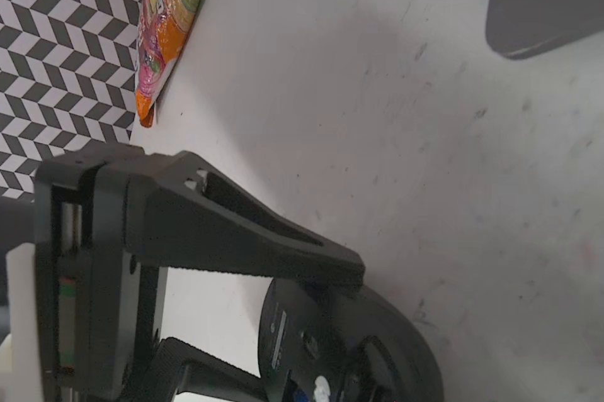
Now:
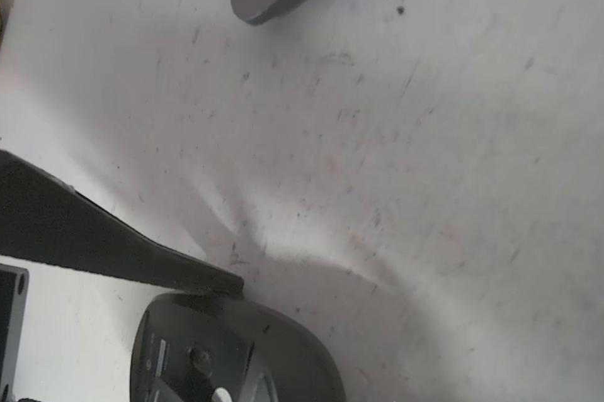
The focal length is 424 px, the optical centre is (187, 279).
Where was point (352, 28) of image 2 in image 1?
out of view
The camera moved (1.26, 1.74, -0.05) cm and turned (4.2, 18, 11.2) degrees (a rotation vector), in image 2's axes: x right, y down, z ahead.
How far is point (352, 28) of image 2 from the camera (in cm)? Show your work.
In image 1: out of view, so can't triangulate
Depth ≈ 10.9 cm
